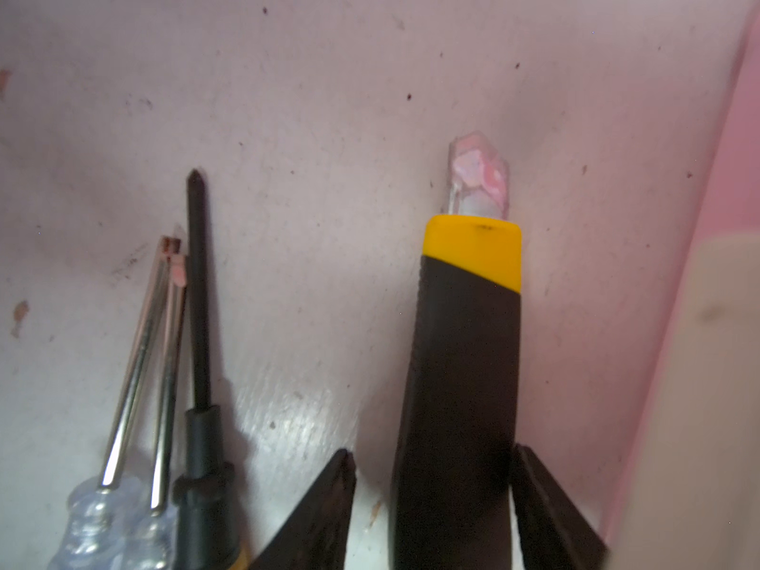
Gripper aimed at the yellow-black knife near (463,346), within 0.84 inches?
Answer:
No.
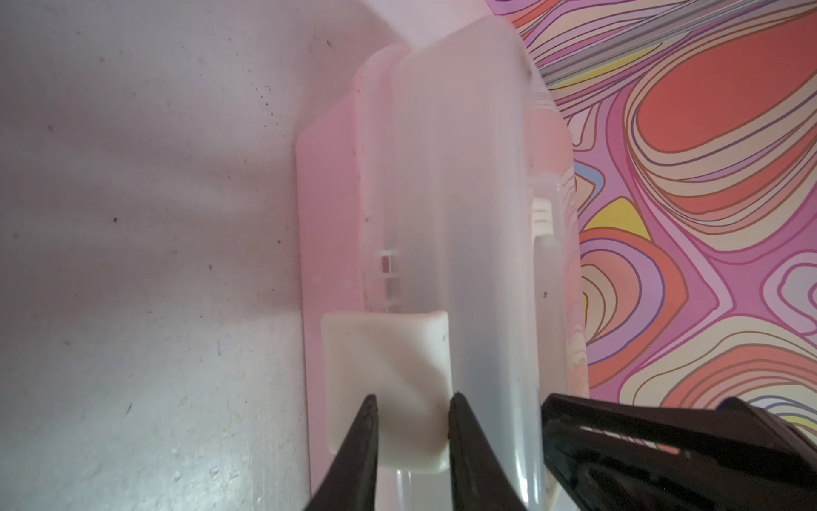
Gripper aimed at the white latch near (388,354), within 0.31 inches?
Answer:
No.
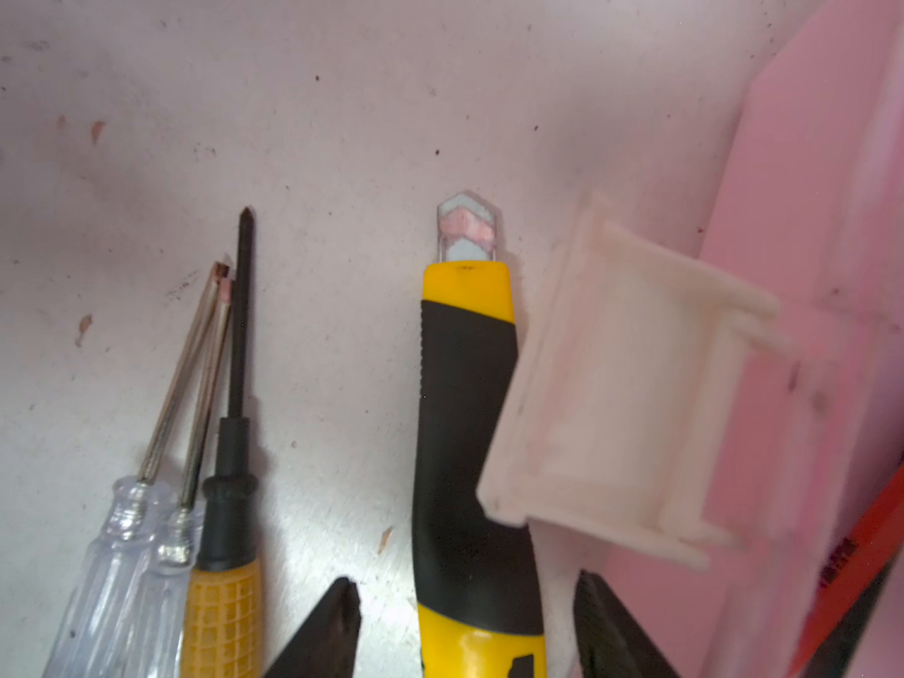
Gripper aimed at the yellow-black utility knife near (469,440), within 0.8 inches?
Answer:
Yes.
